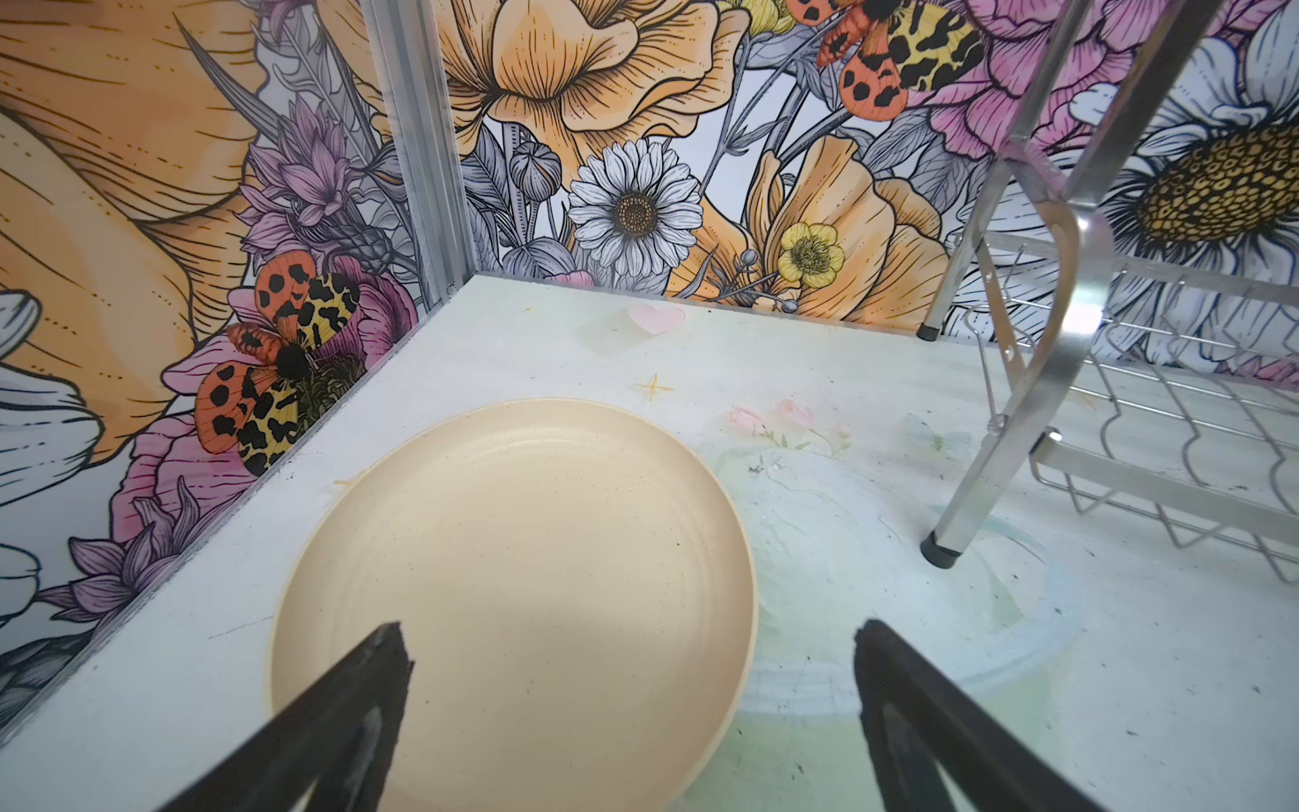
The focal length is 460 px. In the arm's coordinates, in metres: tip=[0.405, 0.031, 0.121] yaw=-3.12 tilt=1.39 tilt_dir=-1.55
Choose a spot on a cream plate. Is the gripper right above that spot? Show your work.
Cream plate: at (513, 549)
Spot straight below the gripper: (618, 811)
Offset right in the picture ≈ -0.056 m
Offset up in the picture ≈ 0.095 m
Picture right, in the arm's axes = (cos(yaw), sin(yaw)) = (cos(-3.12), sin(-3.12)) = (-1.000, -0.022)
Picture up, in the arm's axes = (-sin(yaw), cos(yaw)) = (0.022, -1.000)
Move = offset right * picture right + offset up * picture up = -0.056 * (-1.000, -0.022) + 0.095 * (0.022, -1.000) = (0.058, -0.094) m
New position = tip + move = (0.405, 0.031) + (0.058, -0.094) = (0.463, -0.063) m
Distance to move = sqrt(0.058^2 + (-0.094)^2) = 0.110 m
Lined up (within 0.02 m)? 0.110 >= 0.02, so no
